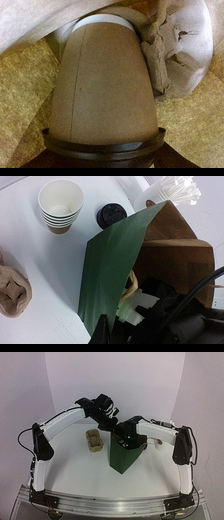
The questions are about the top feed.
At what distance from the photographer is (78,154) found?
0.055m

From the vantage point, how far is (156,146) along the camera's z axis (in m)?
0.065

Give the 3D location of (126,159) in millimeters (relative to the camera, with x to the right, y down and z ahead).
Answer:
(9, 41, 57)

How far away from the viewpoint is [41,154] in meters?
0.064

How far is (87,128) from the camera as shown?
6.3cm

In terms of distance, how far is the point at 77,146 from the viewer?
5.8 centimetres

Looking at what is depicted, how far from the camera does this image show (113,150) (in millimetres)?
56

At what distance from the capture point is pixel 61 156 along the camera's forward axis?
6.4 centimetres

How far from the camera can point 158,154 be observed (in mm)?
75

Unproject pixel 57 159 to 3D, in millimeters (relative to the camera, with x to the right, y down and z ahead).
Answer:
(-35, 50, 64)

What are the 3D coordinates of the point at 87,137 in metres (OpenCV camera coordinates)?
(-0.012, 0.029, 0.060)

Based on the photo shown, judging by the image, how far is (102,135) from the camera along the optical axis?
0.061m
